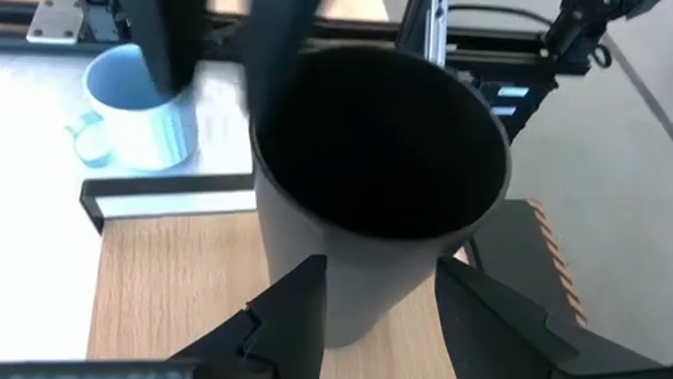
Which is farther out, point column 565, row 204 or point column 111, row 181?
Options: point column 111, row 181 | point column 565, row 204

point column 565, row 204

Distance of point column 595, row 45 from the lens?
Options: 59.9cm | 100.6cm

59.9cm

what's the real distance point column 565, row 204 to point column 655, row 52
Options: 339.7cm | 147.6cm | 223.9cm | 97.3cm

147.6cm

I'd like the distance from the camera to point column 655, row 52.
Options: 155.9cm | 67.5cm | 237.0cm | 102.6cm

237.0cm

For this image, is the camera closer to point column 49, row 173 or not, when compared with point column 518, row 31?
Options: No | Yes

Yes

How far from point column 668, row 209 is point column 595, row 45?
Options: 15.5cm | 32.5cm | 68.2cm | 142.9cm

142.9cm

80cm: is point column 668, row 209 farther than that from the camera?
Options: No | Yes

Yes

